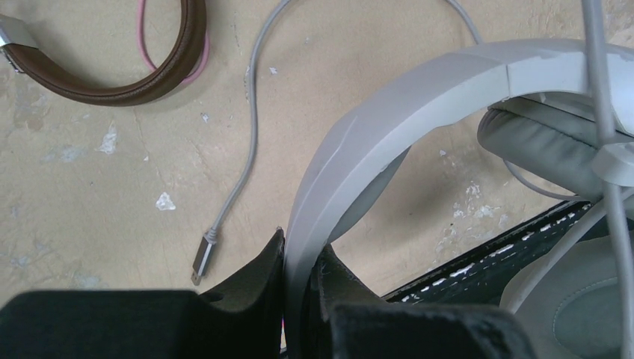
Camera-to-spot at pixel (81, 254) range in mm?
294 millimeters.
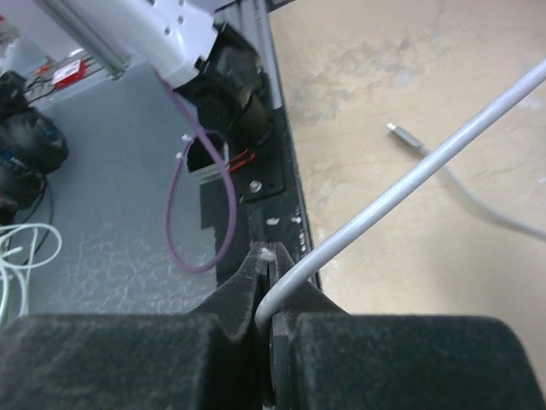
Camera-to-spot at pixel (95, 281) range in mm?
499 millimeters.
